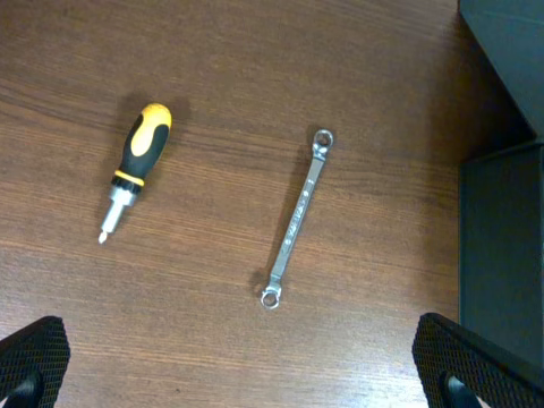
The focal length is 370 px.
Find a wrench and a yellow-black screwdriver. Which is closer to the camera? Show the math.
Wrench: at (324, 136), depth ≈ 34.3 cm
Yellow-black screwdriver: at (147, 136), depth ≈ 28.7 cm
Compare the depths: 28.7 < 34.3
Closer to the camera: yellow-black screwdriver
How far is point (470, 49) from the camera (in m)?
0.38
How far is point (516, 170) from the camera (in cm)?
29.9
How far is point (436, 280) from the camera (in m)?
0.35
